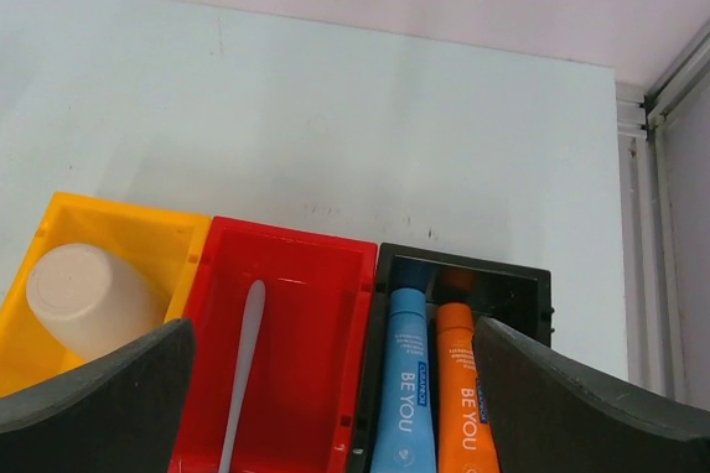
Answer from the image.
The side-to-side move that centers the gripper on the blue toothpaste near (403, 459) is 1.8 inches right.
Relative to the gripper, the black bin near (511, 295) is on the right.
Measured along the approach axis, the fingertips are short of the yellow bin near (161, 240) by 6.8 inches.
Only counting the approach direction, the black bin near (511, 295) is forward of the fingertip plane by 5.2 inches.
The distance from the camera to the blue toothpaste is 12.5 inches.
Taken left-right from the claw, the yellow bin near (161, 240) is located 5.2 inches left.
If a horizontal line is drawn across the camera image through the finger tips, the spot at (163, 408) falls below it.
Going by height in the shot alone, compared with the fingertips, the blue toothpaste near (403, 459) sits lower.
